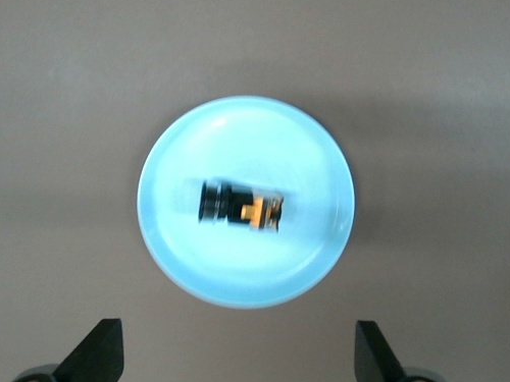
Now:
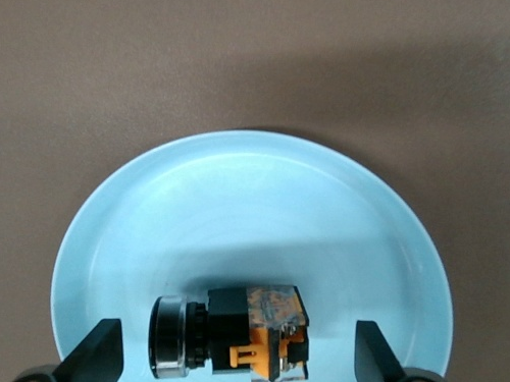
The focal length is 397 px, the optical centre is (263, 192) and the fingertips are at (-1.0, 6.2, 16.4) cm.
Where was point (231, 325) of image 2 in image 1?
[244, 196]
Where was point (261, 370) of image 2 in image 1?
[255, 223]
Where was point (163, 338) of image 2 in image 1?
[208, 198]
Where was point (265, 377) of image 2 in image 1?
[257, 227]
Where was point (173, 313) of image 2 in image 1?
[214, 187]
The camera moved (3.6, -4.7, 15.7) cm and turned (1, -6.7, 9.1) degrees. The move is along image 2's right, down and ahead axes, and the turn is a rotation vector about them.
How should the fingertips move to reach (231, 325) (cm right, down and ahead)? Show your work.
In image 1: (244, 196)
Lens distortion: small
Corrected for the turn = (244, 196) rotated by (-1, 6.7, -9.1) degrees = (292, 202)
Disparity in y = 202 − 325 = -123 px
Pixels from centre = 202 − 192 = 10 px
Depth = (focal length × move down − pixels from centre × move ahead) / disparity = (397 × (-4.7) − 10 × 15.7) / (-123) = (-1865.9 − 157) / (-123) = -2022.9 / (-123) = 16.4 cm
Right of the camera = (x − centre x) × depth / focal length = (231 − 263) × 16.4 / 397 = -1.3 cm
Down from the camera = (y − centre y) × depth / focal length = (325 − 192) × 16.4 / 397 = 5.5 cm
From the fingertips = (right, down, depth) − fingertips = (-1.3, 5.5, 16.4) − (-1.0, 6.2, 16.4) = (-0.3, -0.7, 0.0) cm
Would the fingertips close on that exact spot? yes
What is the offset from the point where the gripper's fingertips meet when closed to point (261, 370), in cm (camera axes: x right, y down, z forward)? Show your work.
In image 1: (255, 223)
Lens distortion: small
Corrected for the turn = (255, 223) rotated by (-1, 6.7, -9.1) degrees = (307, 227)
Disparity in y = 227 − 370 = -143 px
Pixels from centre = 227 − 192 = 35 px
Depth = (focal length × move down − pixels from centre × move ahead) / disparity = (397 × (-4.7) − 35 × 15.7) / (-143) = (-1865.9 − 549.5) / (-143) = -2415.4 / (-143) = 16.9 cm
Right of the camera = (x − centre x) × depth / focal length = (261 − 263) × 16.9 / 397 = -0.1 cm
Down from the camera = (y − centre y) × depth / focal length = (370 − 192) × 16.9 / 397 = 7.6 cm
From the fingertips = (right, down, depth) − fingertips = (-0.1, 7.6, 16.9) − (-1.0, 6.2, 16.4) = (0.9, 1.4, 0.5) cm
Would the fingertips close on that exact spot? maybe
